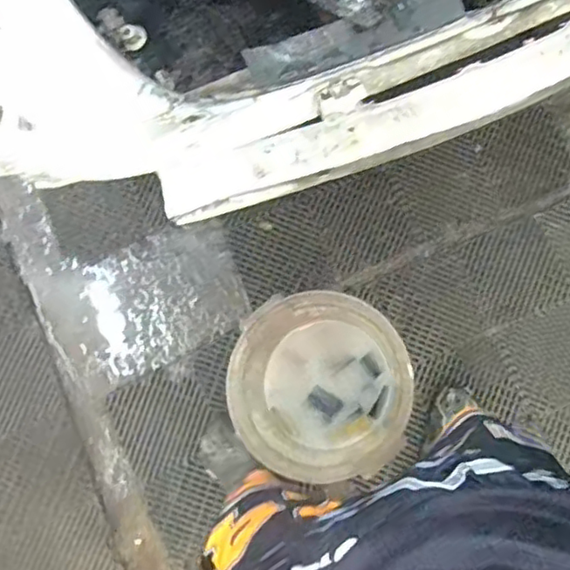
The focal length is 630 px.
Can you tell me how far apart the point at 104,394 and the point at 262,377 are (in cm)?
34.3

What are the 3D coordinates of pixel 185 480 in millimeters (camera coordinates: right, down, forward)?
(-199, 397, 1340)

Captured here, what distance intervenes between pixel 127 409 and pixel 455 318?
714 mm

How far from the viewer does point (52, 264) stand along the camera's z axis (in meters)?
1.406

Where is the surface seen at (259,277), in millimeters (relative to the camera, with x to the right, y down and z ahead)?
(-53, -18, 1375)

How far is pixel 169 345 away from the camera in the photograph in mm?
1355

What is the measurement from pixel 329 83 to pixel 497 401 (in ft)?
2.677

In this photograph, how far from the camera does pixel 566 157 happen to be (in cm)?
130.6

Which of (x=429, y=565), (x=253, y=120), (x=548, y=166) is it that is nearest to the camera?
(x=429, y=565)

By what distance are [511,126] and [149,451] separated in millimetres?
1030

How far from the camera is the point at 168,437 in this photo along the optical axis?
135.1 cm

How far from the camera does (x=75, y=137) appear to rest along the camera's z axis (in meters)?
0.896

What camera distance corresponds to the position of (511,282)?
4.322ft

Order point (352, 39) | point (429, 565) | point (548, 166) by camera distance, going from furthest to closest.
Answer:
1. point (548, 166)
2. point (352, 39)
3. point (429, 565)

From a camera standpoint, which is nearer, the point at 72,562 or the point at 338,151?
the point at 338,151

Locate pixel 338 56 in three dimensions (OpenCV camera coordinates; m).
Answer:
(0.064, -0.276, 0.738)

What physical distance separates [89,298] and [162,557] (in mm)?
544

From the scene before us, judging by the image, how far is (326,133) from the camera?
0.921 m

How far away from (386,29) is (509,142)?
2.258 ft

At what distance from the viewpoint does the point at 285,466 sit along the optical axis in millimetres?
1065

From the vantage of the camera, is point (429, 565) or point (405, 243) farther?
point (405, 243)

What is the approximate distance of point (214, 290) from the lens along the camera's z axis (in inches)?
54.20

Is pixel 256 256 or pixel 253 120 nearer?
pixel 253 120
